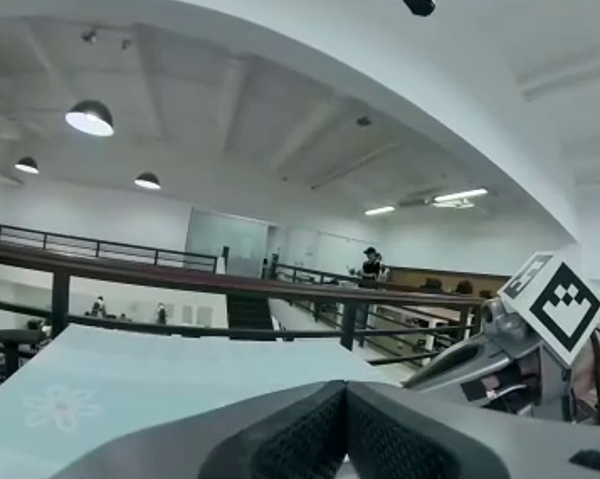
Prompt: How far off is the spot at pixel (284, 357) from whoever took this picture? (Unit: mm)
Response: 840 mm

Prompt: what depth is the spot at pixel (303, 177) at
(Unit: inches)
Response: 252.0 in

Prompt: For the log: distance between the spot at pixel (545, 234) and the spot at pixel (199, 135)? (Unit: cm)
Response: 750.4 cm

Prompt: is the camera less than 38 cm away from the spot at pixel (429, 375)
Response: yes

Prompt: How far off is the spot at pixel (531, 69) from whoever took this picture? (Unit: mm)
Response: 1869 mm

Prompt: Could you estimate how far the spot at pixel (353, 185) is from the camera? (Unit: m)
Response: 6.393 m

